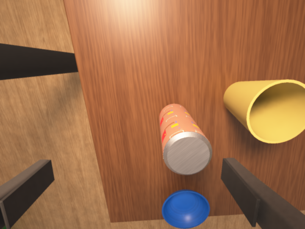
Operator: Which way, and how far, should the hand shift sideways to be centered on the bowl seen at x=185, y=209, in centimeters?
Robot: For the bowl seen at x=185, y=209: 8.2cm right.
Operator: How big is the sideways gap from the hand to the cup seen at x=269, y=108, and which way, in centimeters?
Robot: Looks like 19.0cm right.
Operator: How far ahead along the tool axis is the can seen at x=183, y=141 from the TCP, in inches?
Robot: Close to 2.5in.
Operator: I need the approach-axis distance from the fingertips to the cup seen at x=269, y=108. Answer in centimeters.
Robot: 15.6cm more.
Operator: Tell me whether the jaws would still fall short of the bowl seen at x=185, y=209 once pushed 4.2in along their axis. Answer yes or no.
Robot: yes
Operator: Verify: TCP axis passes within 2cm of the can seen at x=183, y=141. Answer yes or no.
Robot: no
